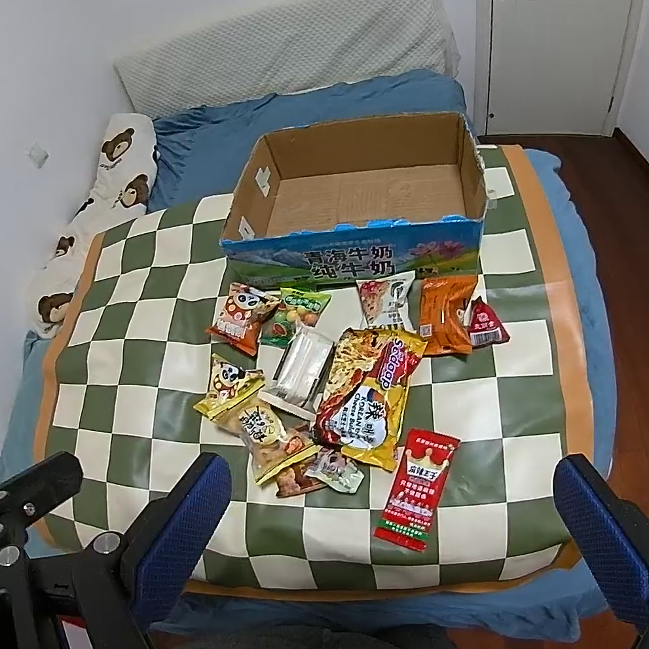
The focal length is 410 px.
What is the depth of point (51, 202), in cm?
95.1
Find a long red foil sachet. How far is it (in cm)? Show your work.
Location: (417, 491)
Edges: (393, 481), (441, 497)
Size in pixels = sqrt((441 - 393)**2 + (497 - 481)**2) = 51 px
True size ~ 5.4 cm
Distance from the camera = focal length * true size / size in pixels = 410 * 5.4 / 51 = 43.4 cm
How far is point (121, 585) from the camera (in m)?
0.066
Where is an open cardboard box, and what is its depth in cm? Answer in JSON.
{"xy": [353, 205], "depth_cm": 60.4}
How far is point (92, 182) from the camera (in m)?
1.144
